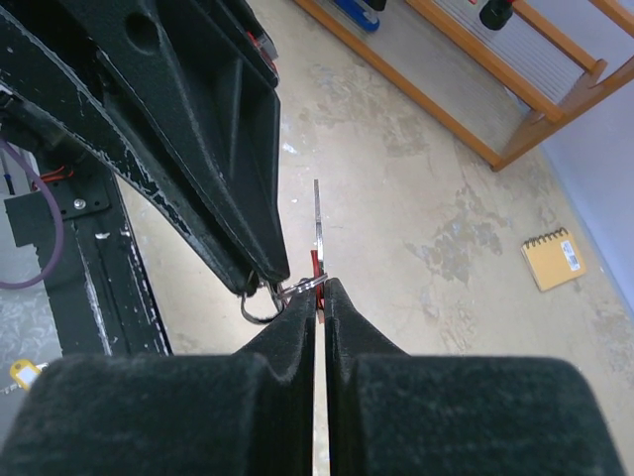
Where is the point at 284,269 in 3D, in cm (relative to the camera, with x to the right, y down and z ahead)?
(-1.3, 0.9, 13.1)

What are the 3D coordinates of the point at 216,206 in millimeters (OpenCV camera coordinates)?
(-32, -11, 118)

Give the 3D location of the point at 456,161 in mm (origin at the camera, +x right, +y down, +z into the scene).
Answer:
(229, -141, 670)

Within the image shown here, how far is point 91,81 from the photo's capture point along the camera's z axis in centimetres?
10.9

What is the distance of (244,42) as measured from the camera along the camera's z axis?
5.51 inches

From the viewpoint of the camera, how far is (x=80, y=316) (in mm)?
472

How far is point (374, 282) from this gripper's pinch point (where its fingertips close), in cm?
43.7

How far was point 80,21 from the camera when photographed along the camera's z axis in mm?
97

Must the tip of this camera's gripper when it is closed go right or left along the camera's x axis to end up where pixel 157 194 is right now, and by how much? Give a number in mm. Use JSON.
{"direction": "left", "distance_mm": 50}

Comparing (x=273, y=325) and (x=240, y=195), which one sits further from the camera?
(x=240, y=195)

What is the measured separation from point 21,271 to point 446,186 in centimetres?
61.8

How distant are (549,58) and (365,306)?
464mm

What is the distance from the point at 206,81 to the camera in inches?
5.39

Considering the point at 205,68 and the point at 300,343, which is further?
the point at 205,68

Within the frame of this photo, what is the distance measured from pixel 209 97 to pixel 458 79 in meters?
0.700

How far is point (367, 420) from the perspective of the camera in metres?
0.034

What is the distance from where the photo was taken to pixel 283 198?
22.90 inches

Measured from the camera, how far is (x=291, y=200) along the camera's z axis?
584 millimetres

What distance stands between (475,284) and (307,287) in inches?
21.56

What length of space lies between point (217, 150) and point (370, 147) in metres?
0.545

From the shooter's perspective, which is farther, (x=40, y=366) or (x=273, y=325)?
(x=40, y=366)

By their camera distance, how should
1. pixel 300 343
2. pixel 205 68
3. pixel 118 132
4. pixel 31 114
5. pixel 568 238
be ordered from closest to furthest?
pixel 300 343
pixel 118 132
pixel 205 68
pixel 31 114
pixel 568 238

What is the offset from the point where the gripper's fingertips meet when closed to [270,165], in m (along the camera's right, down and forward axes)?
(-0.019, -0.046, -0.001)

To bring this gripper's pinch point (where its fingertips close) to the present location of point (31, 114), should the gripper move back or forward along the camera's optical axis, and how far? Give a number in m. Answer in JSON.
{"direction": "forward", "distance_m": 0.242}

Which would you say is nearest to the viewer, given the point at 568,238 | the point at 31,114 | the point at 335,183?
the point at 31,114

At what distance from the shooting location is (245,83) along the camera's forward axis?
0.485ft

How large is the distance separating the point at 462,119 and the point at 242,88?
0.635m
